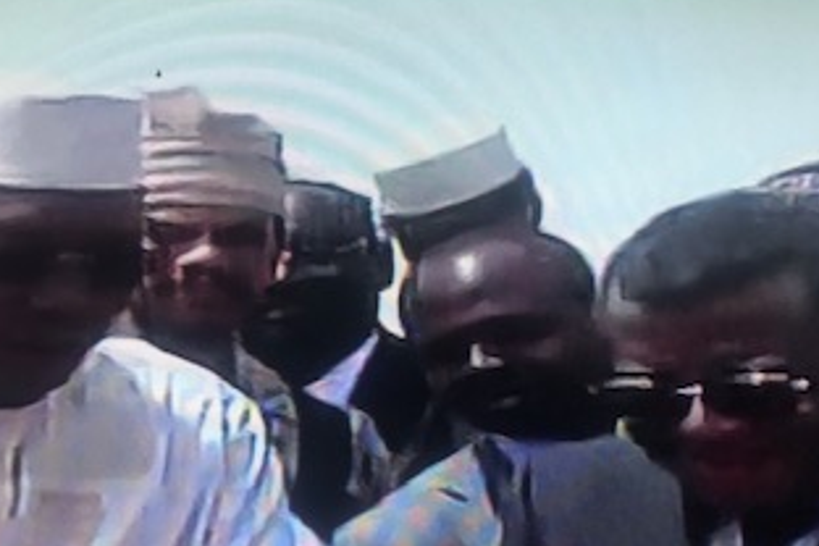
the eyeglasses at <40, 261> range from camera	2.13 m.
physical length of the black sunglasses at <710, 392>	0.14 m.
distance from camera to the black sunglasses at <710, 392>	2.09 m.
